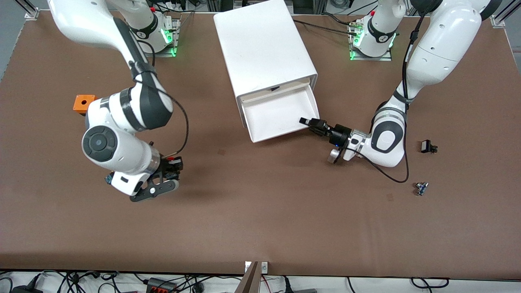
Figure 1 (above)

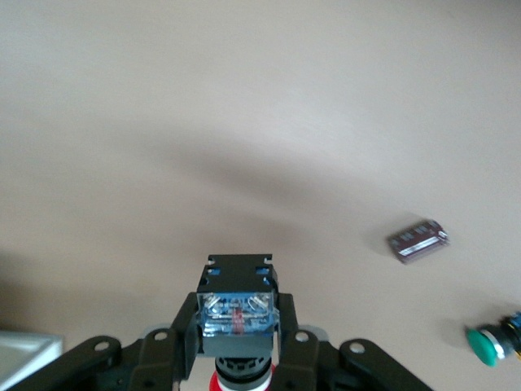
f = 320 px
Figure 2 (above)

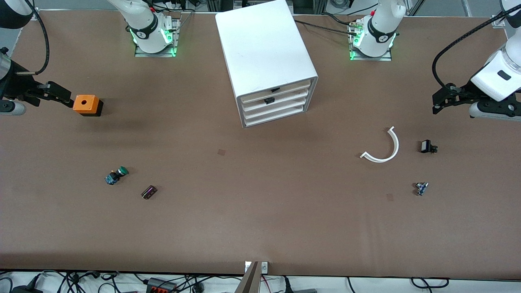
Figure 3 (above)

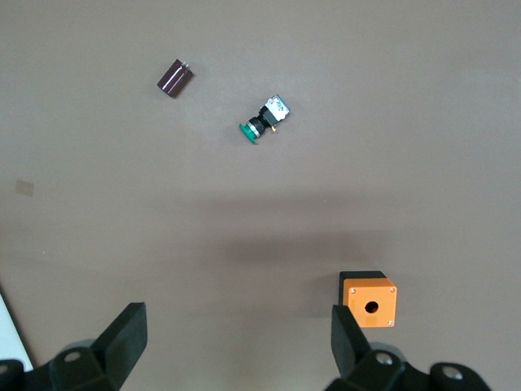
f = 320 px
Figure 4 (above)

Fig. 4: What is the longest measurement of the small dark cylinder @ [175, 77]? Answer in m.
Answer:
0.05
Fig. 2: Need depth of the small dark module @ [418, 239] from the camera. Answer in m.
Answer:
0.33
